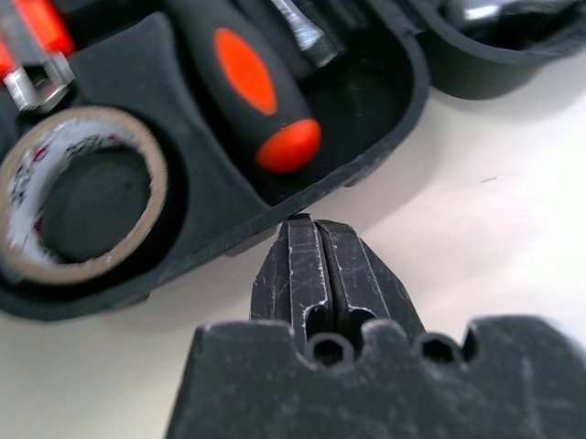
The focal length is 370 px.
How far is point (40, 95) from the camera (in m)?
0.121
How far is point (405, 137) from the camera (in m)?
0.107
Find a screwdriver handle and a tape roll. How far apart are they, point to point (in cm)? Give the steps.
Screwdriver handle: pixel (249, 81), depth: about 11.5 cm
Tape roll: pixel (78, 132), depth: about 11.4 cm
Offset across the image: about 5.6 cm
Depth offset = 11.5 - 11.4 = 0.1 cm
Total distance = sqrt(offset across the image^2 + depth offset^2) = sqrt(5.6^2 + 0.1^2) = 5.6 cm
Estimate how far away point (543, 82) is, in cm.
14.2
